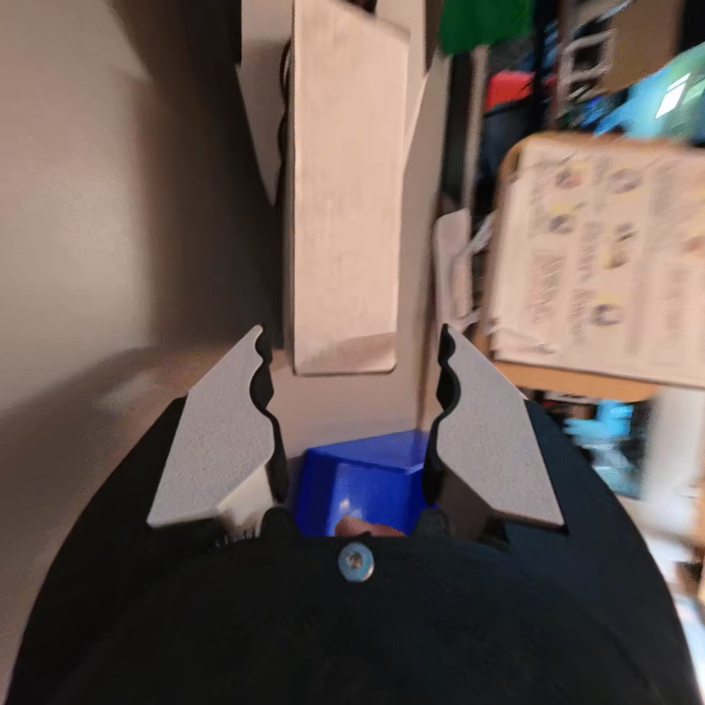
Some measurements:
Measured from the camera, pixel (32, 370) is 5.1 inches away.
As the crow flies, pixel (421, 264) to pixel (446, 451) is 16.0 inches.
Pixel (674, 68) has a depth from the camera of 165.1 inches.
Pixel (446, 451) has a depth from the camera of 2.9 inches.
From the lens, pixel (421, 264) is about 17.4 inches away.
From the lens, pixel (205, 71) is about 6.9 inches away.
